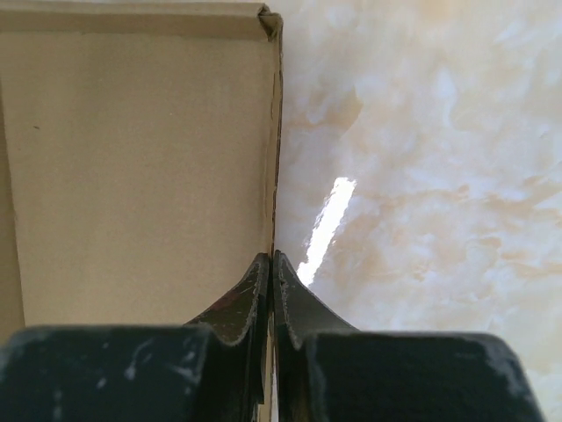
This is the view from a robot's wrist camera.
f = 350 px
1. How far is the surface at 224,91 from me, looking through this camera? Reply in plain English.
The camera is 16.2 cm from the surface at 224,91.
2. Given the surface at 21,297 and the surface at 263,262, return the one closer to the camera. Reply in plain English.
Pretty sure it's the surface at 263,262.
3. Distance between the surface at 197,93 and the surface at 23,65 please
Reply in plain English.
I'd say 8.2 cm.
